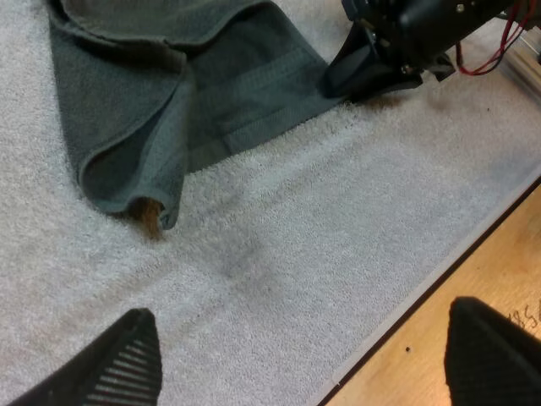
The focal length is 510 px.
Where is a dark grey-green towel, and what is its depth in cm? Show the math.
Pixel: (172, 86)
Edge pixels: (61, 114), (316, 114)
Apparent span = 316 - 61 = 255 px
Physical span ≈ 21.2 cm
Distance from the camera = focal length * physical span / apparent span = 510 * 21.2 / 255 = 42.4 cm
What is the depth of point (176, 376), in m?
0.34
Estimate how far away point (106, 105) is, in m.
0.41
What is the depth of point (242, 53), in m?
0.47
